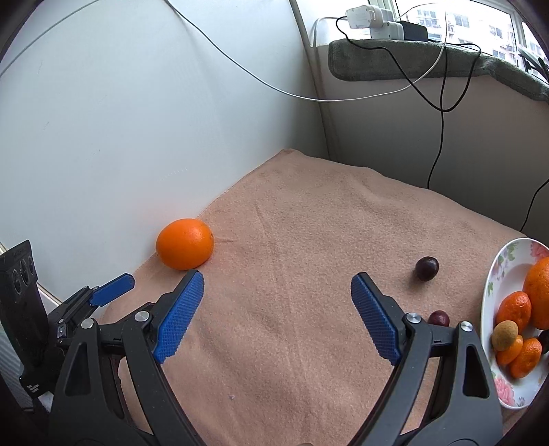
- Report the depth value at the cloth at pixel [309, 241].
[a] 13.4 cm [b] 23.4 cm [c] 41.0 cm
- b
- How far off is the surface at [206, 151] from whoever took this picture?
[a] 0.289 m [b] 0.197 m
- a
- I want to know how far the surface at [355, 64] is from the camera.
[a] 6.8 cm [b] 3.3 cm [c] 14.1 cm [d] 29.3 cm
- d
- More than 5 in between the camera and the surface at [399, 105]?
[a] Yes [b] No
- a
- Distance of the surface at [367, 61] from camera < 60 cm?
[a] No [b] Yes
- b
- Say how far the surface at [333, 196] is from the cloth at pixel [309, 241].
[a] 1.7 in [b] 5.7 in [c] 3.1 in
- c
